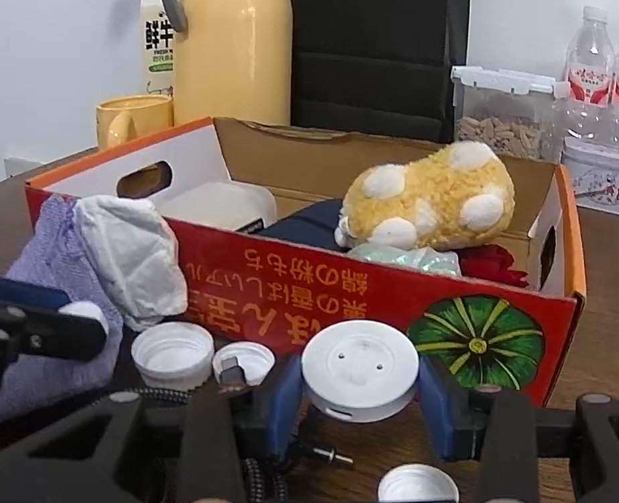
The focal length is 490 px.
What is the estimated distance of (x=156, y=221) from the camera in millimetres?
229

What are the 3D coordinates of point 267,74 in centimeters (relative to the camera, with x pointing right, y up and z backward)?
(-4.9, 19.1, -52.2)

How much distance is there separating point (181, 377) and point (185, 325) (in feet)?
0.10

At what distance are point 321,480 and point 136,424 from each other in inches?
4.88

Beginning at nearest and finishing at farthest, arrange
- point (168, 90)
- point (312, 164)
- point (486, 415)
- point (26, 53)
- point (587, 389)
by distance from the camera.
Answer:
point (486, 415) < point (587, 389) < point (312, 164) < point (168, 90) < point (26, 53)

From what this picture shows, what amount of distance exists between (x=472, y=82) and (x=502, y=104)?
0.131 feet

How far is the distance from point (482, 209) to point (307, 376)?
0.525 ft

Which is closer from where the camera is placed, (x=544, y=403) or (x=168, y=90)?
(x=544, y=403)

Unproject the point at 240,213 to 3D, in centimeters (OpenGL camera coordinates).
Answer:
(-4.7, 2.6, -34.0)

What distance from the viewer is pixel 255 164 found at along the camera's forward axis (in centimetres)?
47.4

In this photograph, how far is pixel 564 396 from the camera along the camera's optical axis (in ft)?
0.73

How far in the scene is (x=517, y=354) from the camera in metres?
0.19

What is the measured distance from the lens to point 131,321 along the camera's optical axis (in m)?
0.25

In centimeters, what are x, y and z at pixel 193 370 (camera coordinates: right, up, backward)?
(-5.4, -5.4, -22.2)

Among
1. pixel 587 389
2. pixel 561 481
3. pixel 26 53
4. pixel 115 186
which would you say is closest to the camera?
pixel 561 481

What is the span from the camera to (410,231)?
25.9 cm

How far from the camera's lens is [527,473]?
0.06m

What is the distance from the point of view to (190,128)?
44.1 cm

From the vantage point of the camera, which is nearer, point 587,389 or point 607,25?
point 587,389

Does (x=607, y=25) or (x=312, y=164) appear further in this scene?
(x=607, y=25)

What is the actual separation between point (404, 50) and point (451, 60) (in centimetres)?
5.6

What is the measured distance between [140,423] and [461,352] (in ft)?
0.50

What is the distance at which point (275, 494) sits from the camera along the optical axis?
0.17 metres
